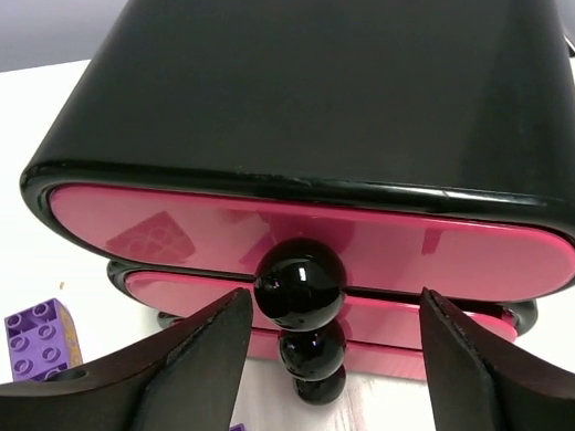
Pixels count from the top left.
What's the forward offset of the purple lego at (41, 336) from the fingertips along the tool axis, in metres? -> About 0.04 m
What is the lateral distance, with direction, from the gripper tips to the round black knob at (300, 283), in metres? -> 0.01 m to the left
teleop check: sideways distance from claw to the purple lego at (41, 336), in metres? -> 0.19 m to the left
